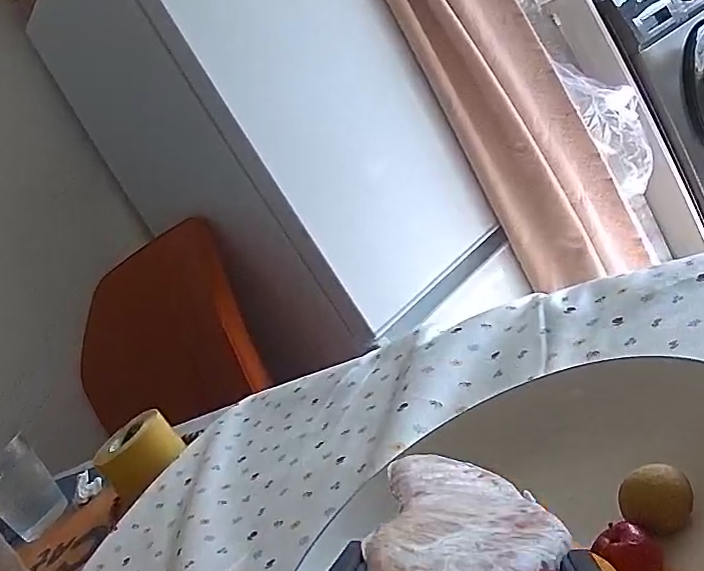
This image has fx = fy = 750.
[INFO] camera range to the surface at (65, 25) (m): 1.26
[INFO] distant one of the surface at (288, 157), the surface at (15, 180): surface at (15, 180)
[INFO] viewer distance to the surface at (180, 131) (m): 1.18
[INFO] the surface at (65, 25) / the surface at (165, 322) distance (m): 0.59
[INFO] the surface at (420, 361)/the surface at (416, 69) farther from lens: surface at (416, 69)
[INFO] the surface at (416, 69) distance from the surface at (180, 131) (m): 0.40
